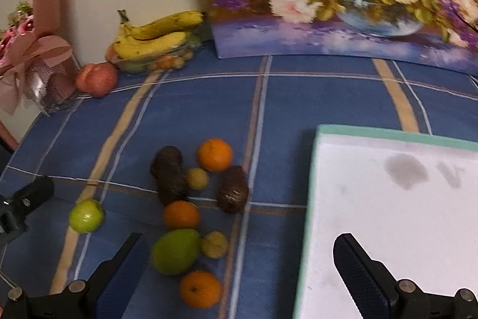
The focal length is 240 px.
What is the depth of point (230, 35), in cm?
39.7
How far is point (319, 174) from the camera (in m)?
0.252
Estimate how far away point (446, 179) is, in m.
0.211
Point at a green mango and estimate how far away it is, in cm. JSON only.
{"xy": [175, 251], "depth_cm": 20.2}
